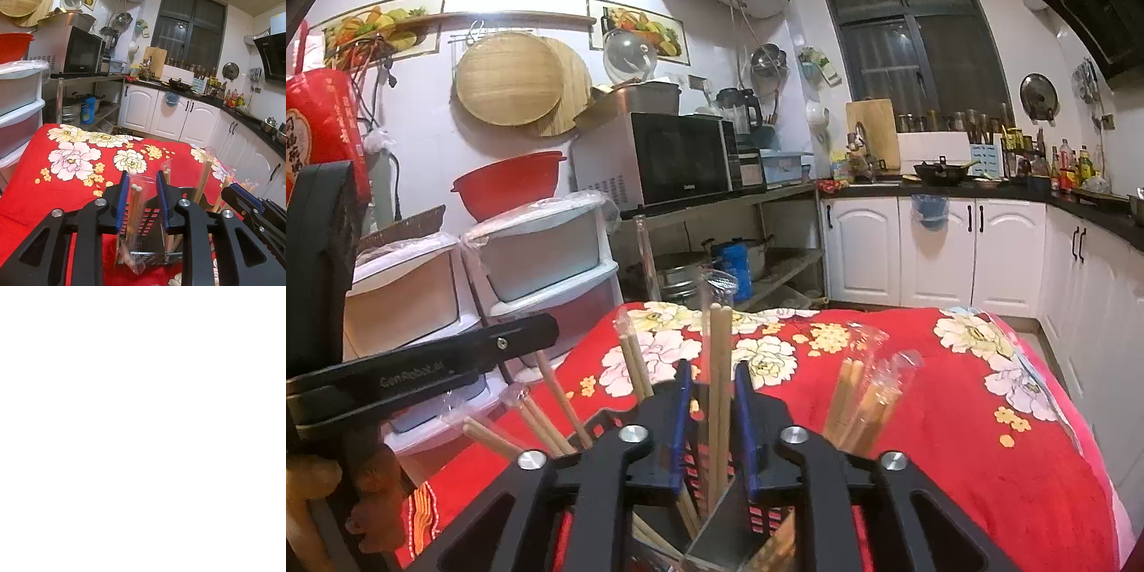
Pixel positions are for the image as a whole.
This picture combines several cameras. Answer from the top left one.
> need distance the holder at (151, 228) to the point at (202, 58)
7.9ft.
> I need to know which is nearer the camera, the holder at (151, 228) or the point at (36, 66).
The holder at (151, 228).
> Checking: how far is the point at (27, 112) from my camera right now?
1.3ft.
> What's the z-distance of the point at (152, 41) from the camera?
6.0ft.
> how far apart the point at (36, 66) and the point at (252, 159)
4.6ft.
